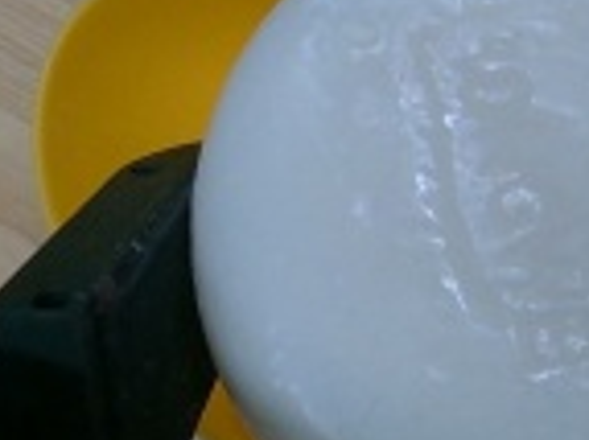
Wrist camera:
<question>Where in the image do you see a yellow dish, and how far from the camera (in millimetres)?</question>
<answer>142,63, 126 millimetres</answer>
